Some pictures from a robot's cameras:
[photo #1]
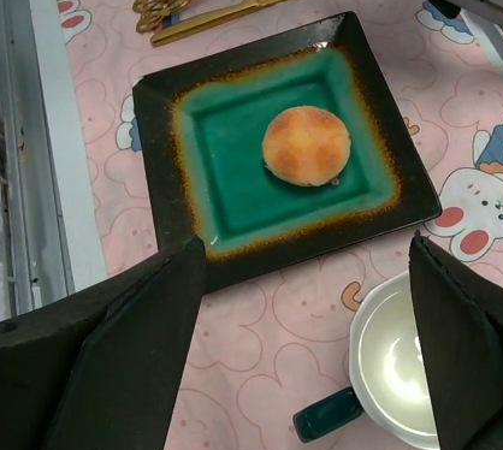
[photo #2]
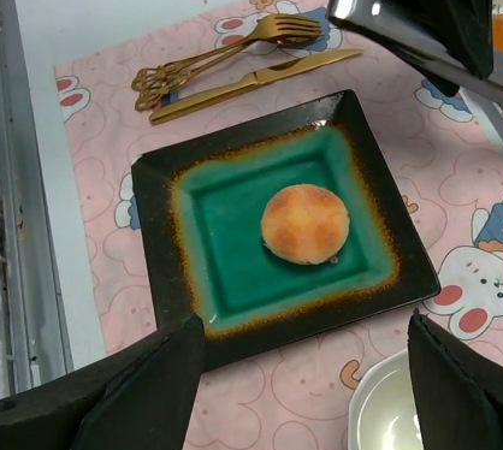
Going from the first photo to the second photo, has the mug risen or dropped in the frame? dropped
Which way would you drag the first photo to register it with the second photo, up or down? down
